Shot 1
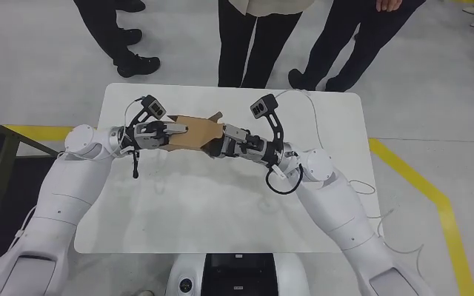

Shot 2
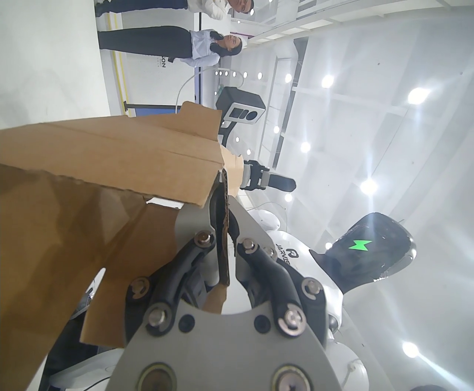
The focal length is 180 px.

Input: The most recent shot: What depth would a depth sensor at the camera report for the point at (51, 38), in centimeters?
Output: 28.0 centimetres or so.
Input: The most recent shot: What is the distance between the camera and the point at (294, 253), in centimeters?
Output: It's about 48.0 centimetres away.
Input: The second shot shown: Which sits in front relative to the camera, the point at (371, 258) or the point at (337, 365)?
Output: The point at (337, 365) is closer to the camera.
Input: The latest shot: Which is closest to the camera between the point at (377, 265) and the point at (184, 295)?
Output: The point at (184, 295), by the look of it.
